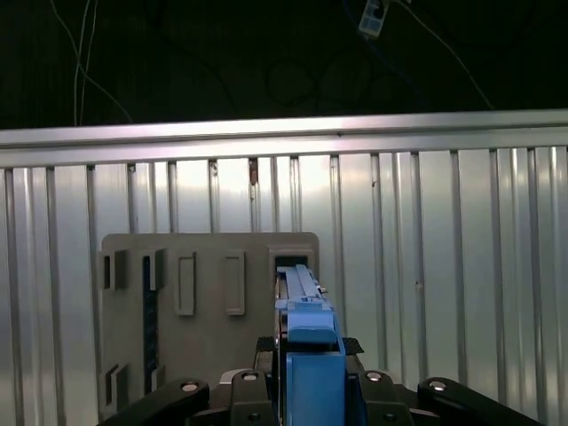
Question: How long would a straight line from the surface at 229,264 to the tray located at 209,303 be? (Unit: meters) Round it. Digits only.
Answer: 0.04

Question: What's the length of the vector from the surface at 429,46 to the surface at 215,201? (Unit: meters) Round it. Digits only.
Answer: 1.15

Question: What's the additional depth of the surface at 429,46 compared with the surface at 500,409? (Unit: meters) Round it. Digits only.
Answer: 1.08

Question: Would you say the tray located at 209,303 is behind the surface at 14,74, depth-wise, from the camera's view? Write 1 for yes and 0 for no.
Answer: 0

